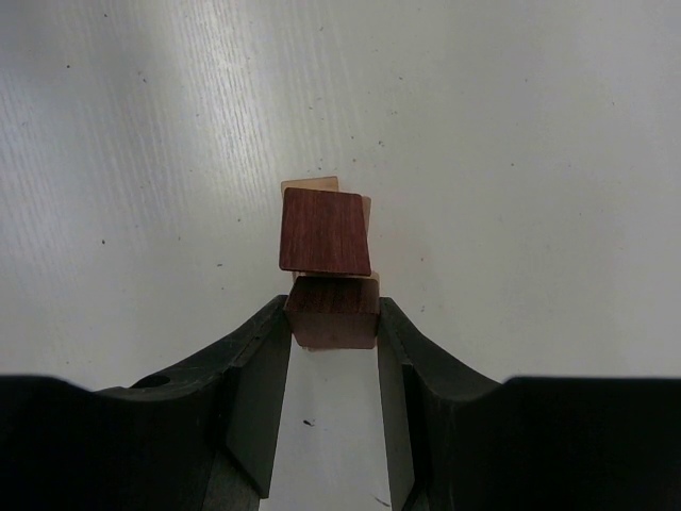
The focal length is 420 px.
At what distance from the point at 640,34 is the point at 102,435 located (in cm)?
33.8

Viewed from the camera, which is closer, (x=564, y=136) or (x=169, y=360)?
(x=169, y=360)

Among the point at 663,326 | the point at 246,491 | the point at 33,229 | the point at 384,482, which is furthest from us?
the point at 663,326

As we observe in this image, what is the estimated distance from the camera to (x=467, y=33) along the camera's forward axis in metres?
0.242

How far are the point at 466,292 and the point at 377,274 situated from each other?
5.7 cm

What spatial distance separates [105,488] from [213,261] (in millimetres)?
191

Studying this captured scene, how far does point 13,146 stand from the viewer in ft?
0.682

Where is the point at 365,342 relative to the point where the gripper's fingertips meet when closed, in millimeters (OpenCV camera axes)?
(11, 13, 2)

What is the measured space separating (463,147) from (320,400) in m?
0.169

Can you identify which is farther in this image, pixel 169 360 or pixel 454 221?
pixel 454 221

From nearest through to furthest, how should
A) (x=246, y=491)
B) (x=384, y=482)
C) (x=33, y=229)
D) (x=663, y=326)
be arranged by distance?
1. (x=246, y=491)
2. (x=33, y=229)
3. (x=384, y=482)
4. (x=663, y=326)

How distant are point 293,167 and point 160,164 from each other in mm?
70

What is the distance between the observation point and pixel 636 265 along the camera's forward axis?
0.267 m

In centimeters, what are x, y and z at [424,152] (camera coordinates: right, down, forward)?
(4.3, -5.8, 24.2)

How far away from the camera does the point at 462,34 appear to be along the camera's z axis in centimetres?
24.2

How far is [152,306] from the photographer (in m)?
0.222

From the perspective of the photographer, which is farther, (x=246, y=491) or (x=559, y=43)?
(x=559, y=43)

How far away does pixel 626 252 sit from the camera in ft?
0.871

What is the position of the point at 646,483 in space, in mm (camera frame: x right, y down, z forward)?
(21, 16, 29)

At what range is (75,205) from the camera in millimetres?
214

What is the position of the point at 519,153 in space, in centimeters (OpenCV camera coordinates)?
(10.3, -6.0, 25.1)

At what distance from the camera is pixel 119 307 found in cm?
21.9

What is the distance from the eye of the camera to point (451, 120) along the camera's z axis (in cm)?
24.3

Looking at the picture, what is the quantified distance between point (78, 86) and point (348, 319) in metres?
0.190

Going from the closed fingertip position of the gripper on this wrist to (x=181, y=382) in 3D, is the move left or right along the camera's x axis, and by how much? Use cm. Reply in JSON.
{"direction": "left", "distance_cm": 2.4}

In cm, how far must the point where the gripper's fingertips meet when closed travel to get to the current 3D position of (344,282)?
0.9

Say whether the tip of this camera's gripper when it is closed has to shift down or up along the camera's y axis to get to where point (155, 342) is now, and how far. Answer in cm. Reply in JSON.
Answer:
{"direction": "down", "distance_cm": 2.9}
